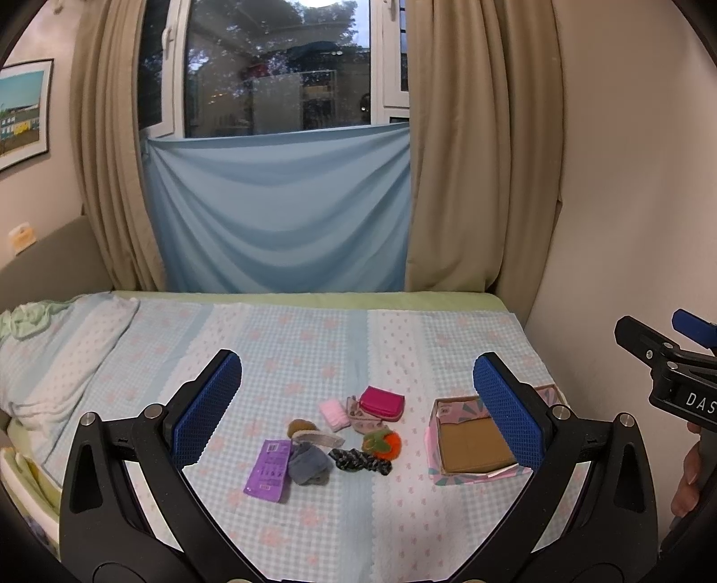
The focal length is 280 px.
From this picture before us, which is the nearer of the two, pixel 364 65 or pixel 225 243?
pixel 364 65

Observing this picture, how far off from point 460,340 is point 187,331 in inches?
38.67

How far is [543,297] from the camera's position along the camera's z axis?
93.8cm

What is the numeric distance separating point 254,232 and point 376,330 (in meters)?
0.674

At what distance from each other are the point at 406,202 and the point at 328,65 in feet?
2.243

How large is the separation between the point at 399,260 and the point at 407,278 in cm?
9.5

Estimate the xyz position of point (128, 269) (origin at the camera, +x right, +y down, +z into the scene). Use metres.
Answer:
(-1.132, -0.040, 0.994)

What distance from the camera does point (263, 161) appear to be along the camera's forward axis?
1.001m

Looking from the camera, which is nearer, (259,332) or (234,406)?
(234,406)

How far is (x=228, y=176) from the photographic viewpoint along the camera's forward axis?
3.348 ft

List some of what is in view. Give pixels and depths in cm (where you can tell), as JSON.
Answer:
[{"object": "light blue cloth", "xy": [278, 215], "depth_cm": 109.4}, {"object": "bed", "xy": [313, 350], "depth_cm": 82.4}, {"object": "window", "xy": [278, 67]}]

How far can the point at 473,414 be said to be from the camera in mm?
551

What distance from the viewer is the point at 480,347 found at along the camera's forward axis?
0.803m

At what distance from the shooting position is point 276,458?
0.486 meters

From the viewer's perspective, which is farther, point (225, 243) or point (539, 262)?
point (225, 243)

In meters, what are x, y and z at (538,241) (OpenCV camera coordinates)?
(0.706, -0.142, 0.888)

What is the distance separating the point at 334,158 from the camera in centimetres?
99.8

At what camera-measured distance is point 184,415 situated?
0.067 metres
